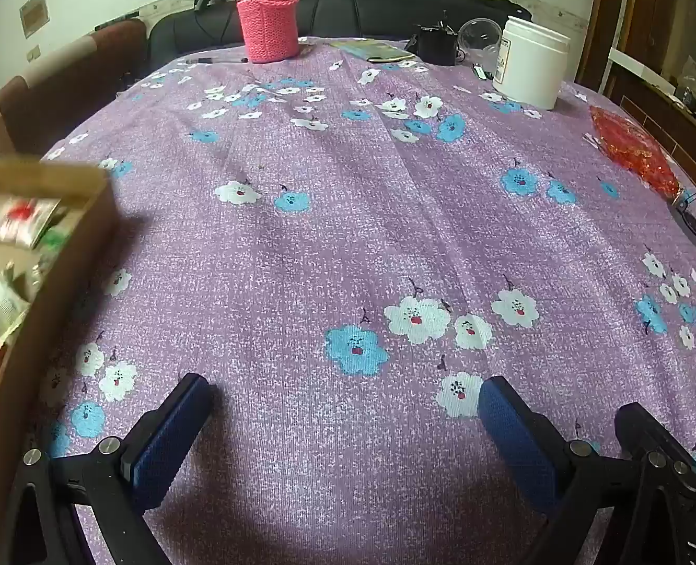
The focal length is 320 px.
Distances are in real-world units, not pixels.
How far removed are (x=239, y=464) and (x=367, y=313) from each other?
0.079 m

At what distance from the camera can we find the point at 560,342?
4.90 inches

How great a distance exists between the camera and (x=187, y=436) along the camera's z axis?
0.085 metres

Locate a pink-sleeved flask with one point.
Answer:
(265, 14)

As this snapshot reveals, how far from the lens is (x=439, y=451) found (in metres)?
0.100

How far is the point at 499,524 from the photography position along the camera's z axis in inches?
3.18

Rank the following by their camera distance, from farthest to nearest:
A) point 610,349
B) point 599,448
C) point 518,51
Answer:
point 518,51
point 610,349
point 599,448

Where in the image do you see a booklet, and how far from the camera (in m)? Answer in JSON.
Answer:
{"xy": [375, 50], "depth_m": 0.382}

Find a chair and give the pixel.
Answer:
(61, 92)

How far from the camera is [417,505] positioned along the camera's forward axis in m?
0.088

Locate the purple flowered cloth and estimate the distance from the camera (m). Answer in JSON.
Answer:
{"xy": [349, 212], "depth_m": 0.169}

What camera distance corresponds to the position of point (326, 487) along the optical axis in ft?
0.303

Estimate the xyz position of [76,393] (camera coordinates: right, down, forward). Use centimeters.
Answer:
(-12.6, 5.1, 10.4)

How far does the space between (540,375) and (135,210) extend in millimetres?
246

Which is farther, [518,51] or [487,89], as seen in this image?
[487,89]

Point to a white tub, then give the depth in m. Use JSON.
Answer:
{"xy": [532, 63], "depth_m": 0.259}

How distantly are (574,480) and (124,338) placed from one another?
174 millimetres

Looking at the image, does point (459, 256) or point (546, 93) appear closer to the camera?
point (459, 256)

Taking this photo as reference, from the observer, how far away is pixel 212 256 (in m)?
0.151

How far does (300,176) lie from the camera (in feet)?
0.618

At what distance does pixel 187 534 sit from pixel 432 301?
137 millimetres

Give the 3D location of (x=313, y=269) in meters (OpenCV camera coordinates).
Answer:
(-0.016, -0.006, 0.147)

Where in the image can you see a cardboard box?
[61, 275]
